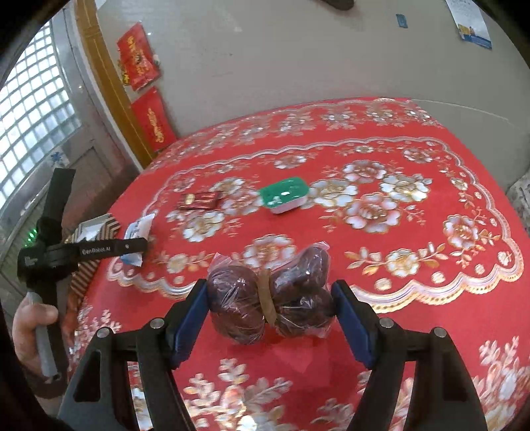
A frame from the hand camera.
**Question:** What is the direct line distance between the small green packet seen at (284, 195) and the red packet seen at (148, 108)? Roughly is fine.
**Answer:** approx 772 millimeters

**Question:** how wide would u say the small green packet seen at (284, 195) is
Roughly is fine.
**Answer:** About 53 millimeters across.

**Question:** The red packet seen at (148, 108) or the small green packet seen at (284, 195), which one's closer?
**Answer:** The small green packet, it seems.

